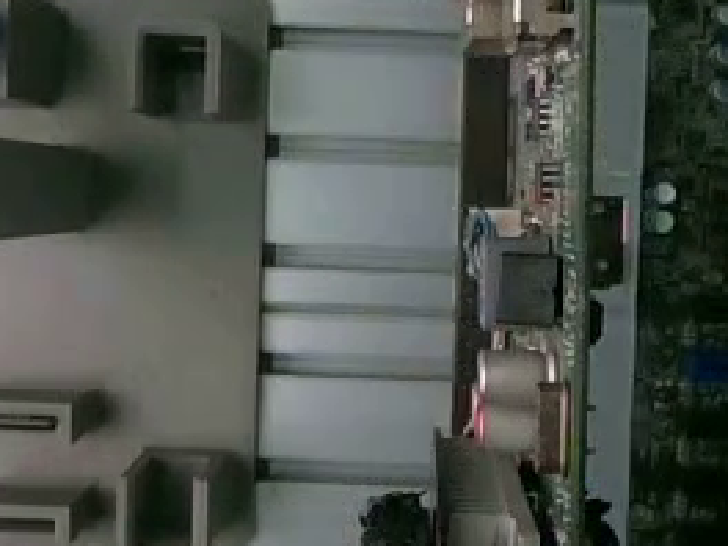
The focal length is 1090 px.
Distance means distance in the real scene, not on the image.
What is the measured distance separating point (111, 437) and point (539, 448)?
0.291 m

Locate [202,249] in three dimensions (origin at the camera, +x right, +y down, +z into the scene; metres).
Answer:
(-0.058, -0.009, 0.399)

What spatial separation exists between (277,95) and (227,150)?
0.027 metres

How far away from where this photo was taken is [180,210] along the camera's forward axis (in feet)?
1.305

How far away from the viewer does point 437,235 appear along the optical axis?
0.397 metres

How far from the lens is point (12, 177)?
1.023 ft

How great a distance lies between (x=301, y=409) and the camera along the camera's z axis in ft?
1.335

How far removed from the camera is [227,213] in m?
0.397

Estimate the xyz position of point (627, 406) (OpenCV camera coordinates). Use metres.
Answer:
(0.057, 0.029, 0.231)

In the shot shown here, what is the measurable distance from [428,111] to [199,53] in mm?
84

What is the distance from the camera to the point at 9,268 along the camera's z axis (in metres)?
0.402

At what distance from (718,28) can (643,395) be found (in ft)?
0.429

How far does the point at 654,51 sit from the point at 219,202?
0.538 ft

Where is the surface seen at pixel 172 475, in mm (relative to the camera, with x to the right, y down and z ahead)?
(-67, 72, 393)

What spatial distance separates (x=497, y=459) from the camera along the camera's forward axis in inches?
5.76

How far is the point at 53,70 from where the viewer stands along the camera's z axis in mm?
390

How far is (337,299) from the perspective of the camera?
402 millimetres

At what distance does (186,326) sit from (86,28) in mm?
114
